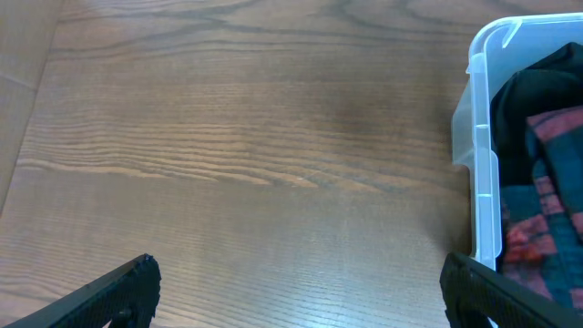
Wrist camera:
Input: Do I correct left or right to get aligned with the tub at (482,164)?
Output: Right
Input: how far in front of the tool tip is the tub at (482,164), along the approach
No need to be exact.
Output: Approx. 12 cm
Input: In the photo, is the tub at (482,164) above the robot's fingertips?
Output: Yes
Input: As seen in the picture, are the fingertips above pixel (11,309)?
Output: Yes
